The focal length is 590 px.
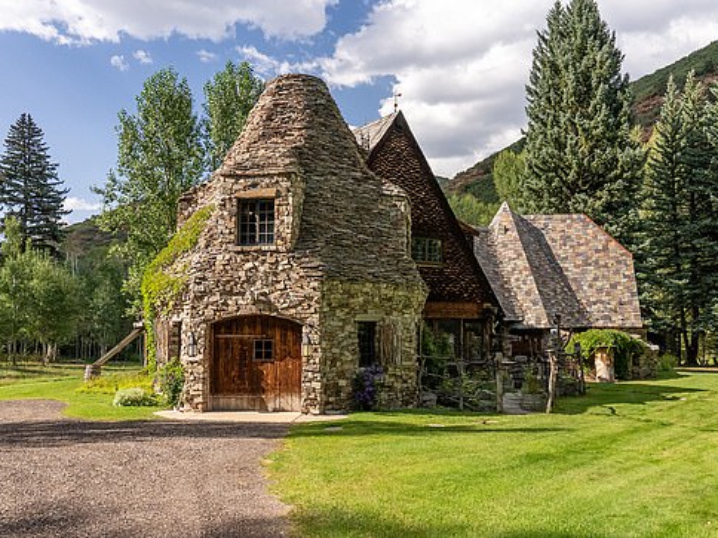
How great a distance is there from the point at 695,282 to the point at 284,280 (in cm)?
2838

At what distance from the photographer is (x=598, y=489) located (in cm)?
811

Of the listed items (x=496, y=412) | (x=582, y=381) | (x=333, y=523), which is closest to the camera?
(x=333, y=523)

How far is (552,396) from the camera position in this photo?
52.8 ft

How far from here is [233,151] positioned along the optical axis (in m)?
19.4

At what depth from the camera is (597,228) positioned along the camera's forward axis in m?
31.0

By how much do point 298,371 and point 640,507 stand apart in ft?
34.1

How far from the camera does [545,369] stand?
1872 centimetres

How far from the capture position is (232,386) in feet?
54.2

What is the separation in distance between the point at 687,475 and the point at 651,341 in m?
31.6

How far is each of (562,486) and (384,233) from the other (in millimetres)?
11456

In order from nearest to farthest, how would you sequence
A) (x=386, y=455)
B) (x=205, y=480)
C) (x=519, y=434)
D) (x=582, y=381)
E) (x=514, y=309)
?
(x=205, y=480) < (x=386, y=455) < (x=519, y=434) < (x=582, y=381) < (x=514, y=309)

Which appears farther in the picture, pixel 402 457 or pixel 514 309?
pixel 514 309

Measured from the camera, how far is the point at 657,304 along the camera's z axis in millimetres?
35522

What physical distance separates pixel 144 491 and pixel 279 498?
194cm

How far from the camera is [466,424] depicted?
13909 millimetres

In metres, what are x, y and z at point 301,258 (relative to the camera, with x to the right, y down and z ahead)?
(-1.57, -0.29, 16.37)

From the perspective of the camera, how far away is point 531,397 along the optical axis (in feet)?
56.4

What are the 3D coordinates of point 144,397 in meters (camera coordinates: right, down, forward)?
(-6.41, 3.86, 17.87)

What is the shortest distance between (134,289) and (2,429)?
2224 cm

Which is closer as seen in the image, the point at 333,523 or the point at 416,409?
the point at 333,523

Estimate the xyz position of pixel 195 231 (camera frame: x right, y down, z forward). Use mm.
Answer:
(-5154, -1167, 18761)

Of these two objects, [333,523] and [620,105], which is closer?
[333,523]
